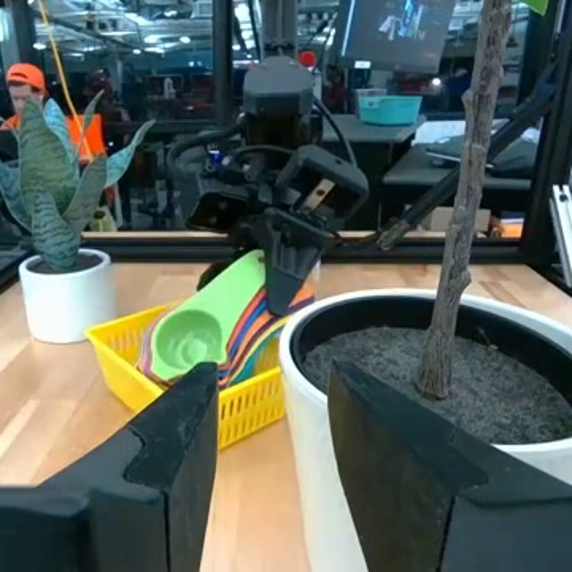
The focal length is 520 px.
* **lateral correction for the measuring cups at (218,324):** left
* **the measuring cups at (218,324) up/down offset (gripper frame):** 9cm down
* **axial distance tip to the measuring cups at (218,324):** 24cm
